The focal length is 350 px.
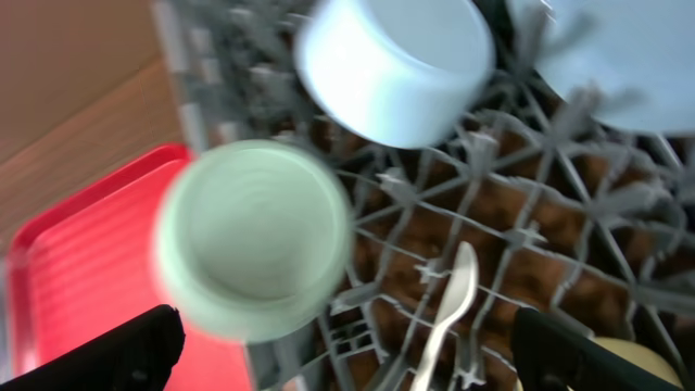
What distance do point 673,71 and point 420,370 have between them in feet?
0.700

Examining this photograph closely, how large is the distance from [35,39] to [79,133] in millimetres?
125

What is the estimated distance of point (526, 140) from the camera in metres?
0.248

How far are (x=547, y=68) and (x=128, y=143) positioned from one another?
16.54 inches

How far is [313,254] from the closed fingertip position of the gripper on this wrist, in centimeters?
8.8

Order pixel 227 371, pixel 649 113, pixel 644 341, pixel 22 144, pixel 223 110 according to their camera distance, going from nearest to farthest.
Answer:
pixel 649 113, pixel 644 341, pixel 223 110, pixel 227 371, pixel 22 144

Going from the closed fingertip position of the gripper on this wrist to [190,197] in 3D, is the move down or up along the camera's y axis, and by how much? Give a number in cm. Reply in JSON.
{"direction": "up", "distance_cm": 3.4}

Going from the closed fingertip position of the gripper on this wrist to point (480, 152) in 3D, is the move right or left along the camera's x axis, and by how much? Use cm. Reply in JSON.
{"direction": "right", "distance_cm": 8.0}

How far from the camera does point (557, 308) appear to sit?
23.1 centimetres

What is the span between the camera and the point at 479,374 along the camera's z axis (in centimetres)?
16.9

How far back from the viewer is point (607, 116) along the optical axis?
194mm

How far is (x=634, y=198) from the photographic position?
163 millimetres

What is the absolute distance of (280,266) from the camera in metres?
0.174

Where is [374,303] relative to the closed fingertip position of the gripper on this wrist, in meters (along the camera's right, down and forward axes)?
(0.023, 0.048, 0.172)

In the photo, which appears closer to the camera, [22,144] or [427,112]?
[427,112]

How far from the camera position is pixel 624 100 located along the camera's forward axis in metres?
0.190

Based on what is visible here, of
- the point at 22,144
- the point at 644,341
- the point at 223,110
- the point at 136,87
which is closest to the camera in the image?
the point at 644,341

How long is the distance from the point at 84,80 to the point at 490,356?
497mm

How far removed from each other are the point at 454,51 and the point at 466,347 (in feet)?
0.546

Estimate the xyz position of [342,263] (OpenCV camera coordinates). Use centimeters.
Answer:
(-0.1, 3.6, 18.7)

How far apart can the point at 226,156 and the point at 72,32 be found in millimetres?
298

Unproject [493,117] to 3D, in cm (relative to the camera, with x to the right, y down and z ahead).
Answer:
(10.4, -5.3, 24.4)

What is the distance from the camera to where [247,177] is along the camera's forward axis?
185mm

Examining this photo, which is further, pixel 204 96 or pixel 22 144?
pixel 22 144

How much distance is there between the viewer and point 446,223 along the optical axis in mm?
263

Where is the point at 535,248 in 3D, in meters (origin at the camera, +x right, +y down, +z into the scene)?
(0.127, 0.036, 0.233)

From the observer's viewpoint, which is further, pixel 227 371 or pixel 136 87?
pixel 136 87
